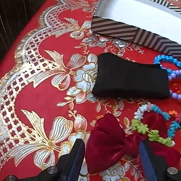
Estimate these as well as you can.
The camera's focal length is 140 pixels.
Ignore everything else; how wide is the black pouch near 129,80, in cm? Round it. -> 5 cm
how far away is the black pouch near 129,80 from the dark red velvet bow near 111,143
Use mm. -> 79 mm
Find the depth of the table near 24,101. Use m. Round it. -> 0.16 m
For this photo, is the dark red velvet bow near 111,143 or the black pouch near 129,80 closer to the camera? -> the dark red velvet bow
